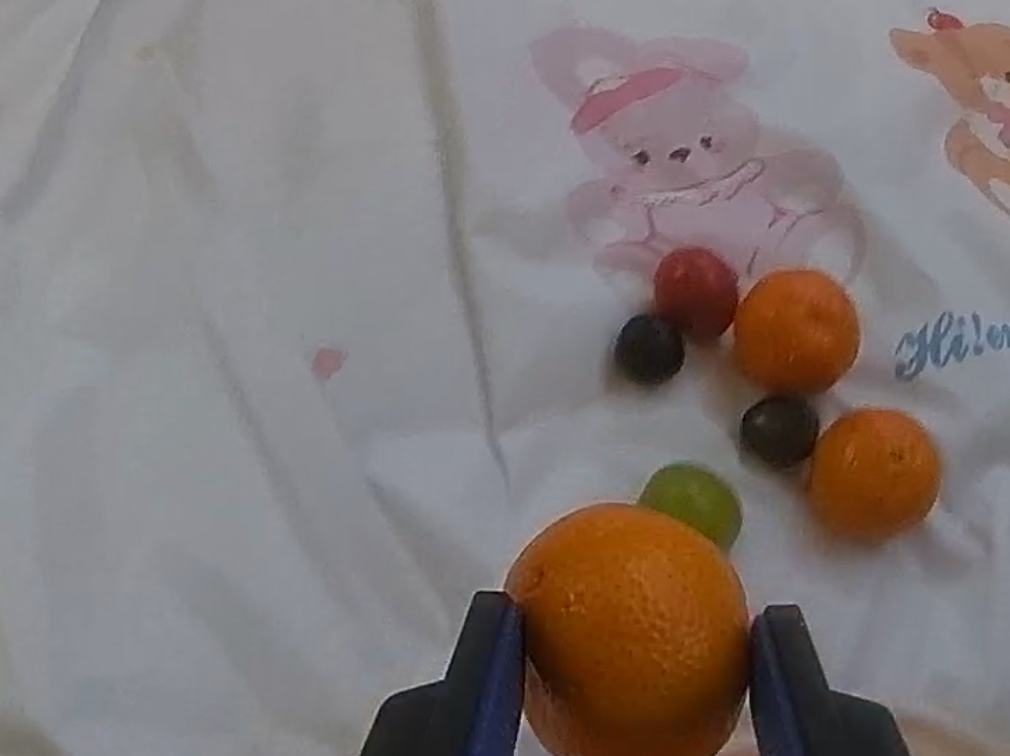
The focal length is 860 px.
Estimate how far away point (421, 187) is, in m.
0.30
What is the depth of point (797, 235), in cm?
32.2
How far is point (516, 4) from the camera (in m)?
0.36
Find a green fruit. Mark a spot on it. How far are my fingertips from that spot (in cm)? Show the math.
Where the fingertips would meet: pixel (633, 633), depth ≈ 13.1 cm
Green fruit: pixel (686, 492), depth ≈ 25.2 cm
Ahead = object depth − fingertip depth = 25.2 − 13.1 = 12.1 cm
Right of the fingertips ≈ 1.5 cm
Down from the fingertips ≈ -1.1 cm
Total distance = √(ahead² + right² + down²) = √(12.1² + 1.5² + (-1.1)²) = 12.2 cm
